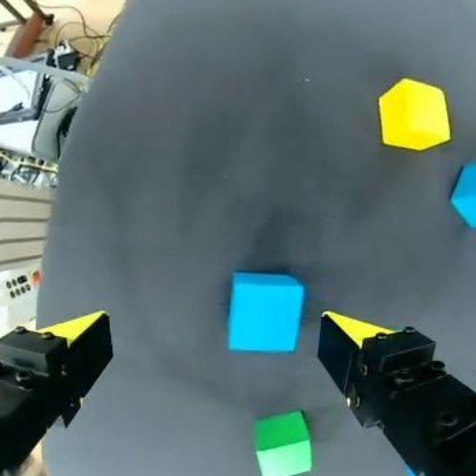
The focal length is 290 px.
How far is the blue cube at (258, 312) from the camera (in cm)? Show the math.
Real size ~ 3.0 cm
Edges: (229, 310), (301, 315)
Size in pixels = sqrt((301 - 229)**2 + (315 - 310)**2) = 72 px
Depth = focal length * real size / size in pixels = 290 * 3.0 / 72 = 12.1 cm
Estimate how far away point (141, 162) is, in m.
0.146
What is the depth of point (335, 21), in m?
0.144
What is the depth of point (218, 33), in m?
0.146
